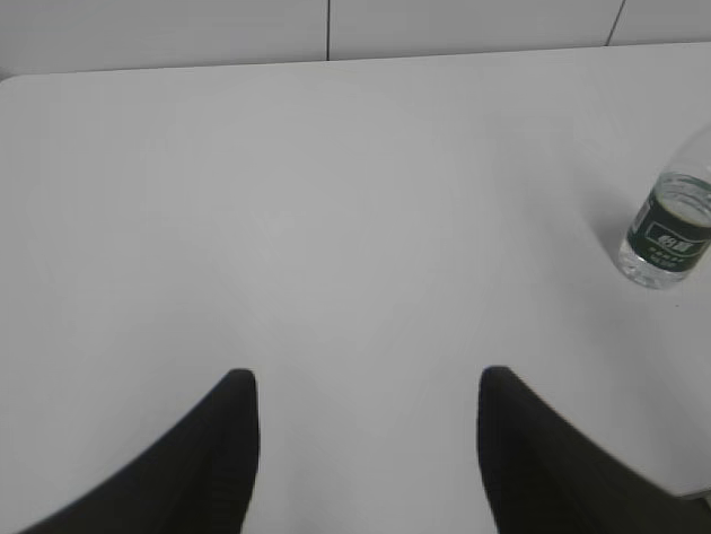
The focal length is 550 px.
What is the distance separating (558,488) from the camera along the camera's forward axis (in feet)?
0.261

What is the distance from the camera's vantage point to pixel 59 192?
0.531 meters

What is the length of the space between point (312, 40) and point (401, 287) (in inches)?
15.02

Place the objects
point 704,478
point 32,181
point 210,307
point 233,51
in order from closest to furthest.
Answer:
point 704,478, point 210,307, point 32,181, point 233,51

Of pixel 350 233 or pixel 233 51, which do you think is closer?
pixel 350 233

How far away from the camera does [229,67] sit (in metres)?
0.694

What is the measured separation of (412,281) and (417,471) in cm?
15.7

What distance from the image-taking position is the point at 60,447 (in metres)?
0.365

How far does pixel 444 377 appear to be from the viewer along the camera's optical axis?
0.401 m

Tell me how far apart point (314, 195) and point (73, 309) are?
227mm

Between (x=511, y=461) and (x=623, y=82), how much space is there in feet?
2.306

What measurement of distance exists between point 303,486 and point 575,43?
0.668 meters

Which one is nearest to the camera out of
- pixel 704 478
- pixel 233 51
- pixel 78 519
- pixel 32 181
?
pixel 78 519

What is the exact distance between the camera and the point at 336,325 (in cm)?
43.1

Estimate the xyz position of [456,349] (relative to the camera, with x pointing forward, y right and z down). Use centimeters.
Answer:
(41.7, 7.5, 6.1)

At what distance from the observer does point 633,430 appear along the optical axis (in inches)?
14.83

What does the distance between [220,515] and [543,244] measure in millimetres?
442

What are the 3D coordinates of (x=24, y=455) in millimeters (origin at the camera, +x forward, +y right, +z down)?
(361, -210, 120)

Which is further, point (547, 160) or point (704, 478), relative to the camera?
point (547, 160)

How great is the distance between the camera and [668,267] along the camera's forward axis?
1.402 ft

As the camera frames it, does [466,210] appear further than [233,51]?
No

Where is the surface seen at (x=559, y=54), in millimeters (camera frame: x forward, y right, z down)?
(726, 268, -279)

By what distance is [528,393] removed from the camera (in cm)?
10.5
